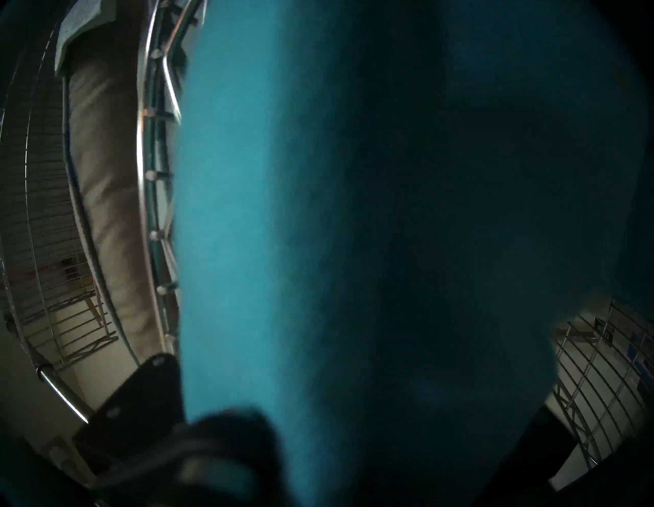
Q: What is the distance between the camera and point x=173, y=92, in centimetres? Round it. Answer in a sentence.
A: Along the camera's viewing axis, point x=173, y=92 is 7 cm out.
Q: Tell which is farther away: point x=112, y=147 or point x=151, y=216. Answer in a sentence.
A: In this photo, of point x=112, y=147 and point x=151, y=216, the more distant one is point x=112, y=147.
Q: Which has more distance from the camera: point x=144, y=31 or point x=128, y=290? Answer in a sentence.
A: Of point x=128, y=290 and point x=144, y=31, the one farther from the camera is point x=128, y=290.
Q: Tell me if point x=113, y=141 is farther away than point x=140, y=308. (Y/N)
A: N
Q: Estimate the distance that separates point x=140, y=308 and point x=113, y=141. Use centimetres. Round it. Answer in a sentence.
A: In the real scene, point x=140, y=308 and point x=113, y=141 are separated by 13 cm, point to point.
